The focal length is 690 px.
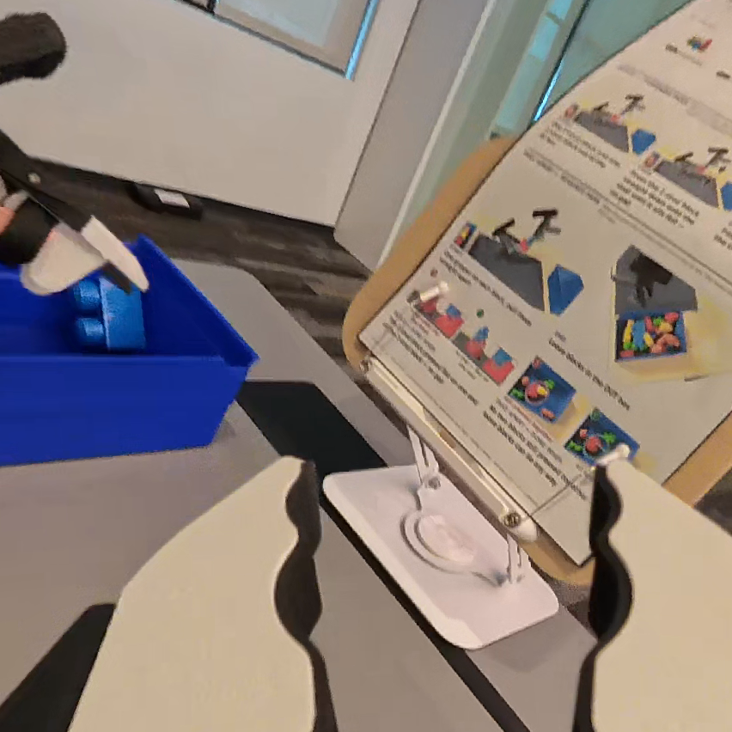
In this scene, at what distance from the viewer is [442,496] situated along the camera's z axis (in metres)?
0.709

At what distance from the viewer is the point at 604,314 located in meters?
0.500

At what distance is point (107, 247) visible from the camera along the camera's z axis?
53.0 centimetres

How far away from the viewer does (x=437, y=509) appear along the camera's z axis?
68.7 centimetres

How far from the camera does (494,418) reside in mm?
520

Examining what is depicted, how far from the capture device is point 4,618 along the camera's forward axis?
16.79 inches

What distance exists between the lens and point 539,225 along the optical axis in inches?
21.93
